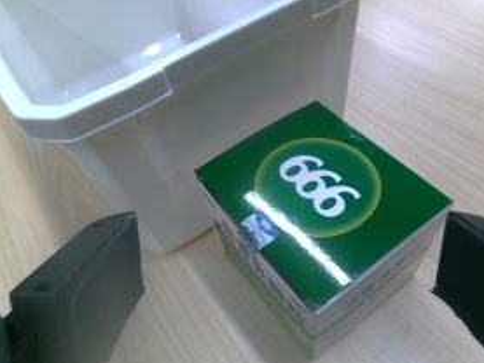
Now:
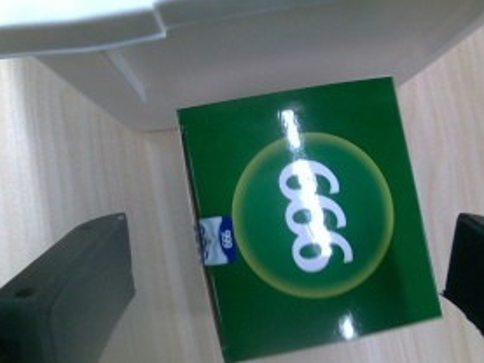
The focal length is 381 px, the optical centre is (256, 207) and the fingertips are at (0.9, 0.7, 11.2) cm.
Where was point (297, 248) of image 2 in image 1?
[318, 206]
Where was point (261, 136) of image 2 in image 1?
[257, 156]
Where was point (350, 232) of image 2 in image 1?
[348, 181]
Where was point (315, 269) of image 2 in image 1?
[338, 212]
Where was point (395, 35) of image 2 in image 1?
[306, 76]
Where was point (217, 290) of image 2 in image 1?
[276, 260]
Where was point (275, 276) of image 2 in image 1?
[311, 229]
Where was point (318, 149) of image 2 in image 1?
[298, 148]
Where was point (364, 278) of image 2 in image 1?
[375, 206]
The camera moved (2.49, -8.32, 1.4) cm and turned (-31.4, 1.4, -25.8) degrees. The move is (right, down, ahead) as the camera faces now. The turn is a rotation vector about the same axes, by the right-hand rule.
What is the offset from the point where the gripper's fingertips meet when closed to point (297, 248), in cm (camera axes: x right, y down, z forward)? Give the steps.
Same point in image 1: (318, 206)
Lens distortion: small
With the camera's turn undone = (318, 206) rotated by (31.4, -1.4, 25.8) degrees = (362, 14)
Shift in y = 14 - 248 = -234 px
Pixels from centre = 14 - 207 = -193 px
Depth = (focal length * move down - pixels from centre * move ahead) / shift = (381 * (-8.32) - (-193) * 1.4) / (-234) = (-3169.92 - (-270.2)) / (-234) = -2899.72 / (-234) = 12.4 cm
Right of the camera = (x - centre x) * depth / focal length = (297 - 256) * 12.4 / 381 = 1.3 cm
Down from the camera = (y - centre y) * depth / focal length = (248 - 207) * 12.4 / 381 = 1.3 cm
Offset = (right, down, depth) - fingertips = (1.3, 1.3, 12.4) - (0.9, 0.7, 11.2) = (0.4, 0.6, 1.2) cm
Between the fingers? maybe
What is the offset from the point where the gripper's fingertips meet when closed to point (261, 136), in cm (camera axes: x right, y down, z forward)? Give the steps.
Same point in image 1: (257, 156)
Lens distortion: small
With the camera's turn undone = (257, 156) rotated by (31.4, -1.4, 25.8) degrees = (331, -87)
Shift in y = -87 - 136 = -223 px
Pixels from centre = -87 - 207 = -294 px
Depth = (focal length * move down - pixels from centre * move ahead) / shift = (381 * (-8.32) - (-294) * 1.4) / (-223) = (-3169.92 - (-411.6)) / (-223) = -2758.32 / (-223) = 12.4 cm
Right of the camera = (x - centre x) * depth / focal length = (261 - 256) * 12.4 / 381 = 0.2 cm
Down from the camera = (y - centre y) * depth / focal length = (136 - 207) * 12.4 / 381 = -2.3 cm
Offset = (right, down, depth) - fingertips = (0.2, -2.3, 12.4) - (0.9, 0.7, 11.2) = (-0.7, -3.0, 1.2) cm
Between the fingers? no
